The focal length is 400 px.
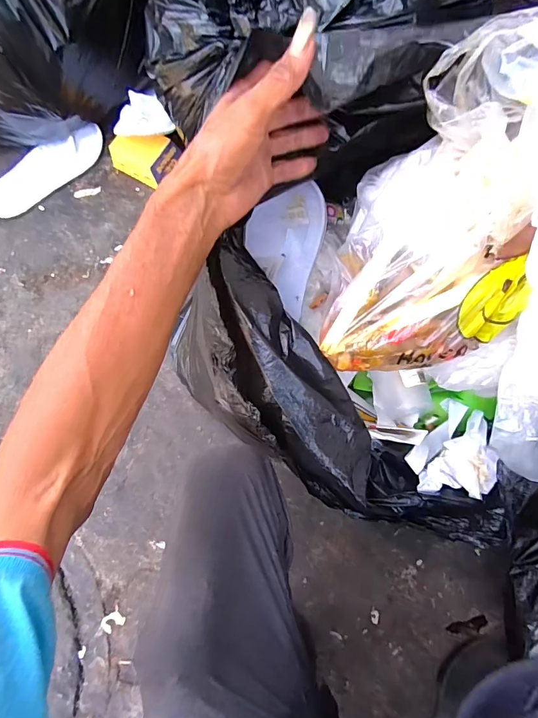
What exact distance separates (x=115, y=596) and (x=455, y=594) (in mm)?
563

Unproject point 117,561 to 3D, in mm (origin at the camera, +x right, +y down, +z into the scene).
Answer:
(-258, 347, 671)

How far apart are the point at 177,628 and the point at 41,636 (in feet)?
0.630

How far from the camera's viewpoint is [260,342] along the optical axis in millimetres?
380

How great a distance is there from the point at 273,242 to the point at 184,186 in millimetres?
274

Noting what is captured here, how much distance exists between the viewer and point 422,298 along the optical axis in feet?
1.005

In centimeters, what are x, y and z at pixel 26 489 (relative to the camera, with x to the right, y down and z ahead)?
(-15.6, 8.4, 25.8)

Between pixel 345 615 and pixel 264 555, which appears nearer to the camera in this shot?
pixel 264 555

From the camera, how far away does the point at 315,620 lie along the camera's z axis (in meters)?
0.632

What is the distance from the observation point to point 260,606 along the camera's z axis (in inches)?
14.84

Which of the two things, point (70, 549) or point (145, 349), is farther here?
point (70, 549)

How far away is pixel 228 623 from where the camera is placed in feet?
1.178

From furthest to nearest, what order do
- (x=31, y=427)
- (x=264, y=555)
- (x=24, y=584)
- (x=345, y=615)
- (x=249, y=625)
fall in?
(x=345, y=615) > (x=264, y=555) > (x=249, y=625) > (x=31, y=427) > (x=24, y=584)

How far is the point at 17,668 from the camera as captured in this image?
0.190 m

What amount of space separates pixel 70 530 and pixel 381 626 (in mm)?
572

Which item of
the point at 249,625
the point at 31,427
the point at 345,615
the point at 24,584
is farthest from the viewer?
the point at 345,615

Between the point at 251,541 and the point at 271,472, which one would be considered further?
the point at 271,472

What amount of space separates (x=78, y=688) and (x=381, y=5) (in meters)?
1.059

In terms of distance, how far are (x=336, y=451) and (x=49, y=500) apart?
0.853 ft

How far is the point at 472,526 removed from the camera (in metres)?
0.494

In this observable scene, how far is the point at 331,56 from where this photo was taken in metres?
0.343

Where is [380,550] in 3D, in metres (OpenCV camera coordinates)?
(0.184, 0.318, 0.645)

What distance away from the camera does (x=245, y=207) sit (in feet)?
1.118
